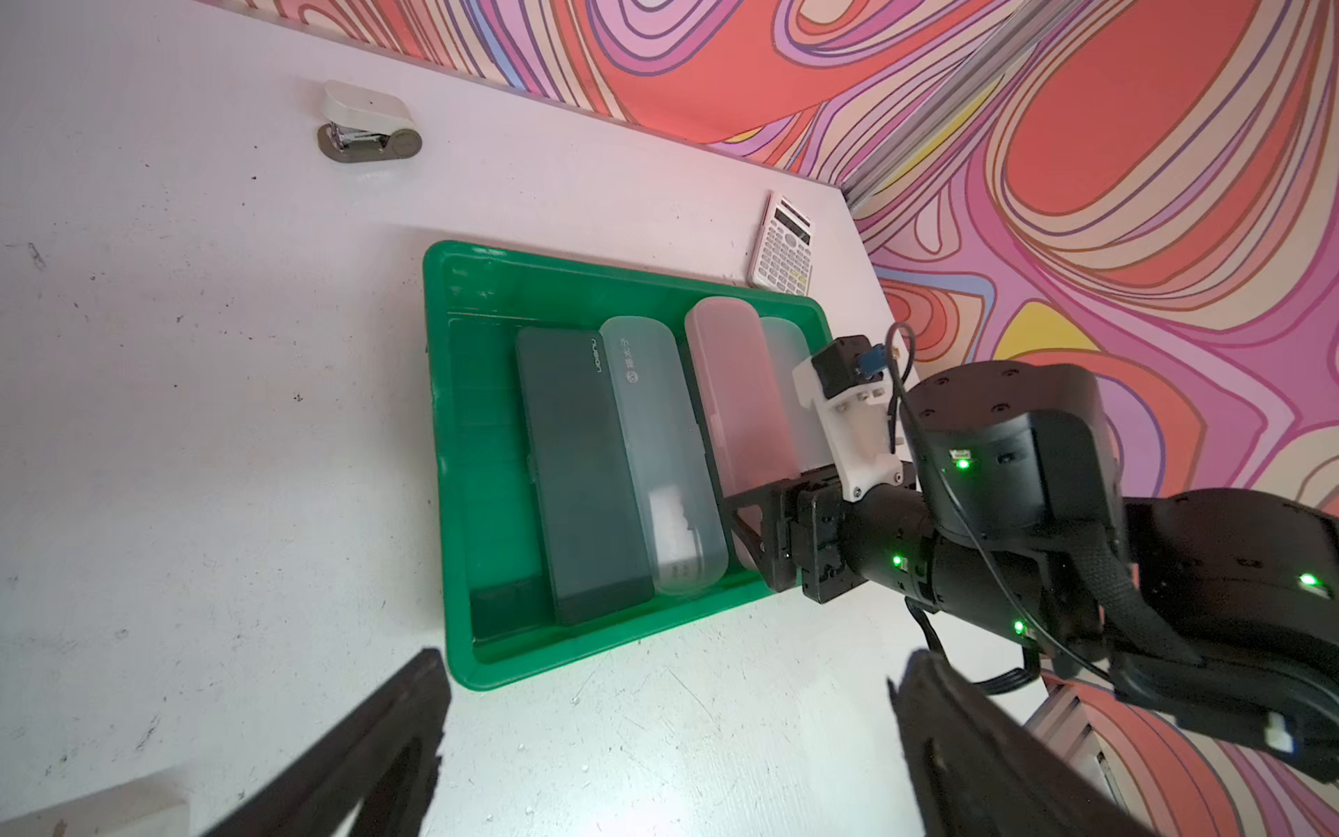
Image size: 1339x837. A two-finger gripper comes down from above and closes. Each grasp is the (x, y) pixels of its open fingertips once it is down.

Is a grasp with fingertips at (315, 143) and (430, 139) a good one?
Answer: Yes

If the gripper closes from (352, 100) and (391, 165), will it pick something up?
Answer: Yes

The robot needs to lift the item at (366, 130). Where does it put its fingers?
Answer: [[317, 119], [430, 149]]

